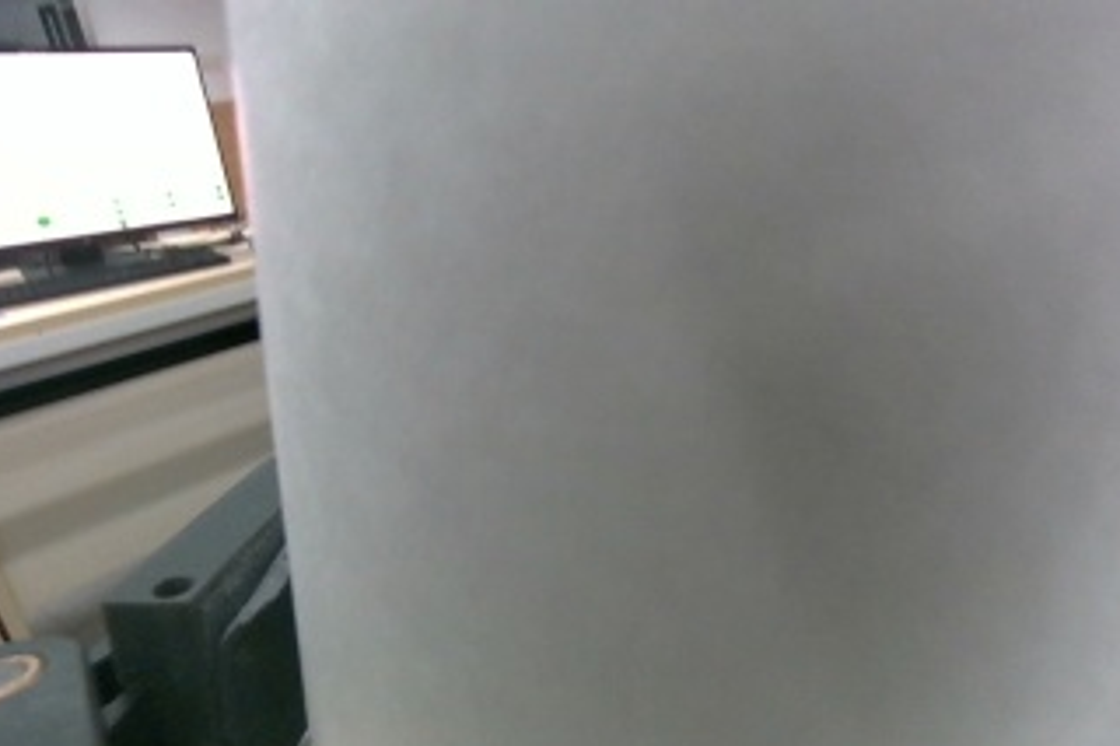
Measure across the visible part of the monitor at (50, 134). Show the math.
True size ~ 34.6 cm
Endpoints: (50, 55), (52, 244)
Size in the image = sqrt((52 - 50)**2 + (244 - 55)**2) = 189 px
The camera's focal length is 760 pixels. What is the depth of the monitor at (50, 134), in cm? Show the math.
Depth = focal length * true size / size in the image = 760 * 34.6 / 189 = 139.1 cm
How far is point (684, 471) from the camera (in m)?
0.04
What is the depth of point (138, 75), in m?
1.51
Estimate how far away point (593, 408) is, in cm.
4.1
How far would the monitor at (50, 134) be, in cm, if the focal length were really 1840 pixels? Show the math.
Depth = focal length * true size / size in the image = 1840 * 34.6 / 189 = 336.8 cm
